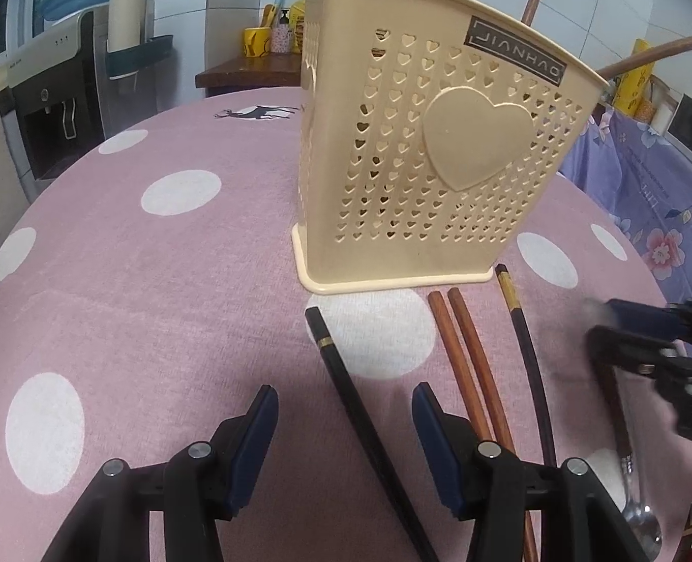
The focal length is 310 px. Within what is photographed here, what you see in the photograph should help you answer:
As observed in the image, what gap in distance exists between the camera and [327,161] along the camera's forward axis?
0.371 feet

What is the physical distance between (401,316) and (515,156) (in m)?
0.103

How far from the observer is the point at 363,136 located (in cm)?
10.5

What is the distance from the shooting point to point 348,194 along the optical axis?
4.96 inches

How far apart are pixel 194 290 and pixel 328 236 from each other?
8.2 centimetres

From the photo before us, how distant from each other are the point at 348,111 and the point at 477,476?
0.385 ft

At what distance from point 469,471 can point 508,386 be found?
10.0 centimetres

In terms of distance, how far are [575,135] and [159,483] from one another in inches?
8.52

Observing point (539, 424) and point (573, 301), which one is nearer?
point (539, 424)

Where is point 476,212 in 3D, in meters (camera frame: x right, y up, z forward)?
(0.067, 0.037, 0.149)

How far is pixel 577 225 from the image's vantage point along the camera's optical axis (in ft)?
0.998

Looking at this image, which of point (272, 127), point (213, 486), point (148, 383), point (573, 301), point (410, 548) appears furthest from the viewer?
point (272, 127)

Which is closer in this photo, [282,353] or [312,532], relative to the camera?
[312,532]

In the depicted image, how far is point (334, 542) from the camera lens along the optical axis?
0.292 feet

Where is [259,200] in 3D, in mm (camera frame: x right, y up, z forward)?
(-64, 61, 222)

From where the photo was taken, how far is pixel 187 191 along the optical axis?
0.726 ft

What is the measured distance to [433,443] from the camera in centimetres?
8.3

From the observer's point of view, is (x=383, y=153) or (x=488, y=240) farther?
(x=488, y=240)

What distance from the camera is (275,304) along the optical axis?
0.162 metres

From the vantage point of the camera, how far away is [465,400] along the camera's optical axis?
13.7 centimetres

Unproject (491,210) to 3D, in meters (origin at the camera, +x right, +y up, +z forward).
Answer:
(0.077, 0.039, 0.151)

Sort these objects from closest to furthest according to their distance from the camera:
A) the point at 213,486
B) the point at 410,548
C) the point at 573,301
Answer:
the point at 213,486 → the point at 410,548 → the point at 573,301

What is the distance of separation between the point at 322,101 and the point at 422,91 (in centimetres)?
3.5
